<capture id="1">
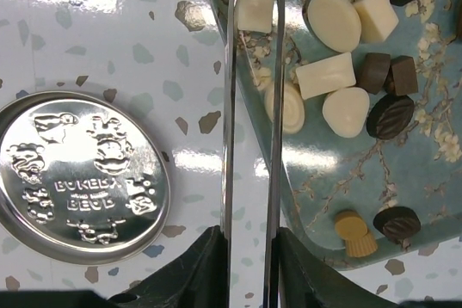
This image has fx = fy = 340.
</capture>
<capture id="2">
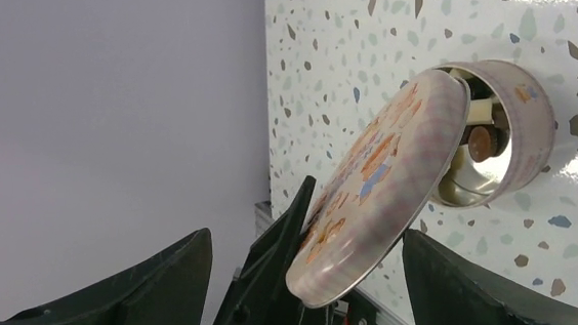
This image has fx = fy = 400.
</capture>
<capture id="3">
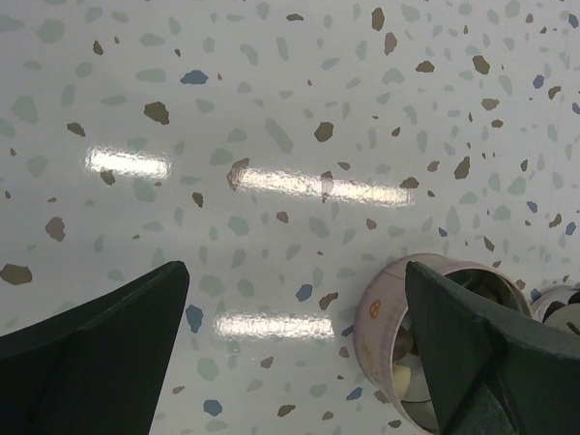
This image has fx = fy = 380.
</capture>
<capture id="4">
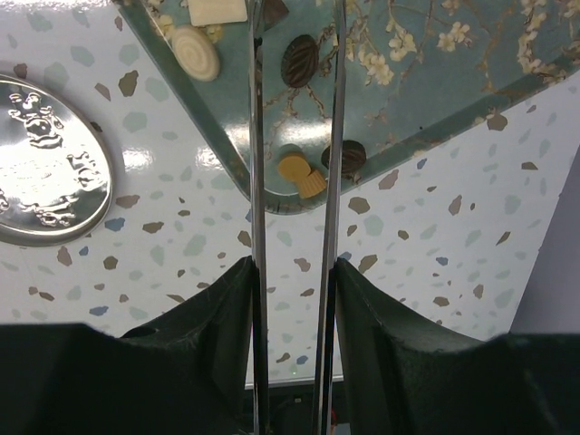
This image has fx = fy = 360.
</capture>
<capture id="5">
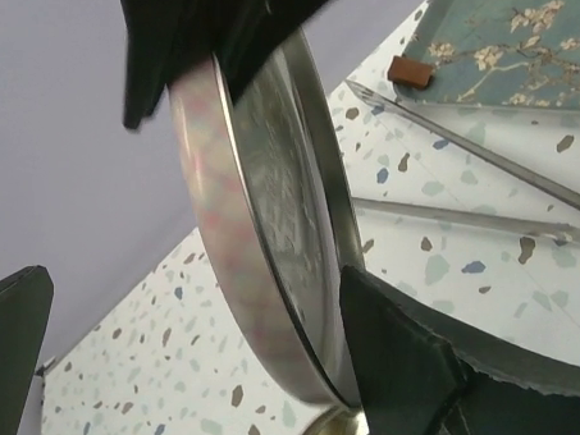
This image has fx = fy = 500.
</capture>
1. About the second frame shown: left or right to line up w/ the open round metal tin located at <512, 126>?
Right
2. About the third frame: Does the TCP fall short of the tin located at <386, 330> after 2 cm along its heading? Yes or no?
Yes
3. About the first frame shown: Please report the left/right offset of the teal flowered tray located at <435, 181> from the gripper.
Right: 15 cm
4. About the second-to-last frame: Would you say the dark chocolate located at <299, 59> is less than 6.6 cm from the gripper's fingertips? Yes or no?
No
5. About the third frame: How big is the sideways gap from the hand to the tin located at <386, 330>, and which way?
Right: 6 cm
